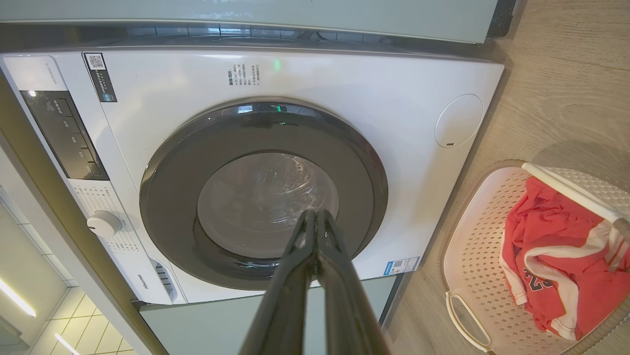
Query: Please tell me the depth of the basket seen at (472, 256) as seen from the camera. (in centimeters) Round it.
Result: Somewhere near 48 centimeters.
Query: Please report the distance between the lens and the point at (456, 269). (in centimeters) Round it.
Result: 48 centimeters from the camera.
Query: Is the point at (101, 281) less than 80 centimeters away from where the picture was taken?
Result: Yep.
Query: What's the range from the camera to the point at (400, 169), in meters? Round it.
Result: The camera is 0.53 meters from the point at (400, 169).
